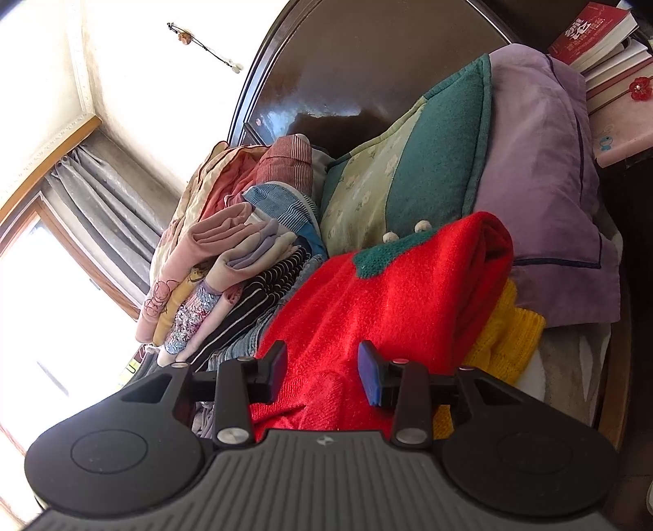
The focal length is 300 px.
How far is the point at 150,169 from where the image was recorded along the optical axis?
1.85m

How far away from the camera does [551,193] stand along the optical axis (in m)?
0.18

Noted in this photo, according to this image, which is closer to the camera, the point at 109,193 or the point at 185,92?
the point at 185,92

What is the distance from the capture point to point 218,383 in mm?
79

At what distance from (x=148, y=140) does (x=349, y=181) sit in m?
1.64

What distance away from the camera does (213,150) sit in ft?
2.65

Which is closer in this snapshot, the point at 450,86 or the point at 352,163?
the point at 450,86

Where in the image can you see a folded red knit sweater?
[392, 298]

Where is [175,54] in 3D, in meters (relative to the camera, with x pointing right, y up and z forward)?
(-0.590, 0.887, 0.868)

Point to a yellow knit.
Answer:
(506, 335)

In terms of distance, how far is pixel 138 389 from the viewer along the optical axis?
7.0cm

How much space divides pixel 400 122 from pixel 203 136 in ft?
3.68

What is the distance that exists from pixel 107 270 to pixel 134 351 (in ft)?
1.84

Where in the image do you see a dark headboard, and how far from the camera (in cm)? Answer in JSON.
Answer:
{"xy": [347, 82], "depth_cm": 57.2}

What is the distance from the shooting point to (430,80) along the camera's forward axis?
43.8 centimetres

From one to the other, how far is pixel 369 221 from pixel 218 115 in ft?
3.35

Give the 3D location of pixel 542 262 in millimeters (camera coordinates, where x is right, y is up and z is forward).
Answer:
(164, 11, 184)

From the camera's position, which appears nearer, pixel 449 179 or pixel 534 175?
pixel 534 175

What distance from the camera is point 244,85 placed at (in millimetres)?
830

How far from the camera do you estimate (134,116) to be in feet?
4.57

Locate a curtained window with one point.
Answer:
(82,213)
